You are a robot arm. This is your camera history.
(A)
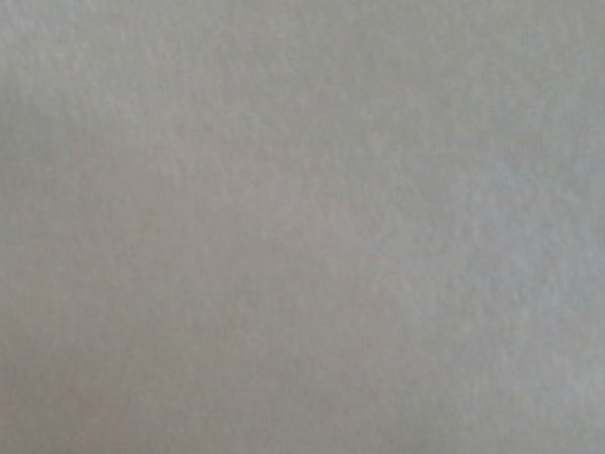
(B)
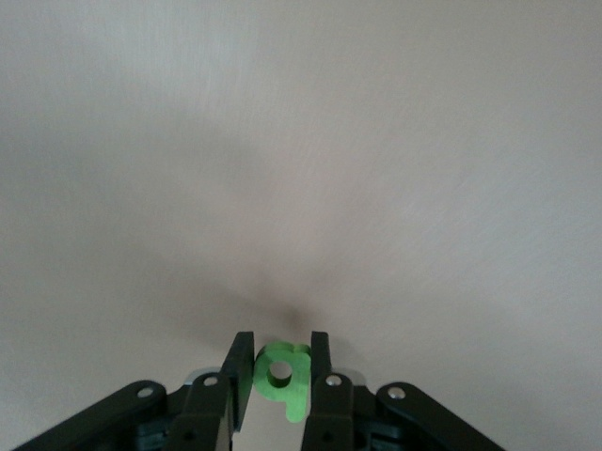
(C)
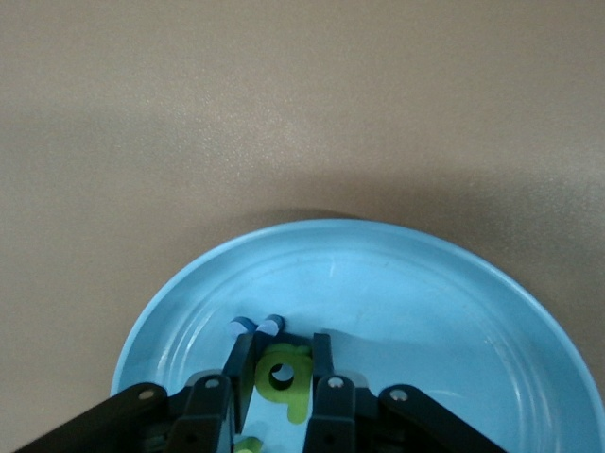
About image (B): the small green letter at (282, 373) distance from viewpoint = 16.8 centimeters.
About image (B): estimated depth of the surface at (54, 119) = 17.0 centimeters.
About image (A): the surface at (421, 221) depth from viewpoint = 14.8 centimeters.
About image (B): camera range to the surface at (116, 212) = 17.3 centimeters.
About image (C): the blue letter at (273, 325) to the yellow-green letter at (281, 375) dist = 2.1 centimeters.
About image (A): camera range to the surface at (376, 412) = 14.7 centimeters.
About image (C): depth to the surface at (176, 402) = 11.5 centimeters.
